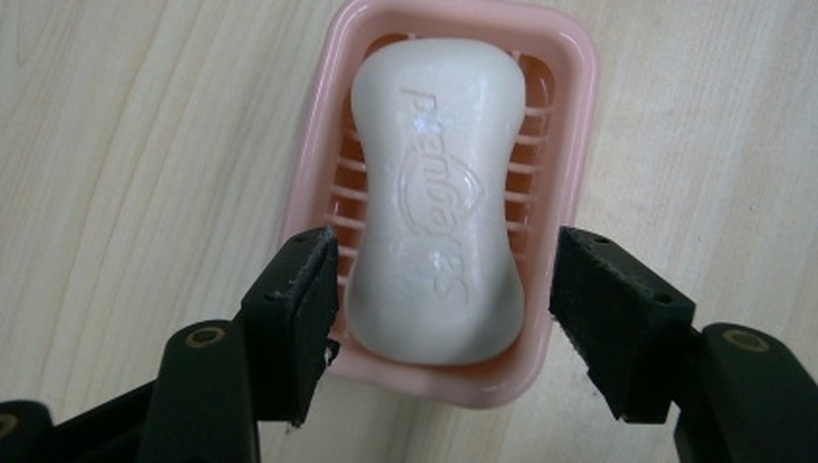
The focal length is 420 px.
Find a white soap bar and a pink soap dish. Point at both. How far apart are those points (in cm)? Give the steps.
White soap bar: pixel (433, 298), depth ≈ 10.8 cm
Pink soap dish: pixel (533, 31), depth ≈ 13.0 cm
Offset in the image plane ≈ 8.6 cm
Depth offset = 13.0 - 10.8 = 2.2 cm
Straight-line distance = sqrt(offset in the image plane^2 + depth offset^2) = sqrt(8.6^2 + 2.2^2) = 8.9 cm
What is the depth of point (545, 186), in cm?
12.8
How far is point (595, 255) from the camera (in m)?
0.084
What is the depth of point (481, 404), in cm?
12.1
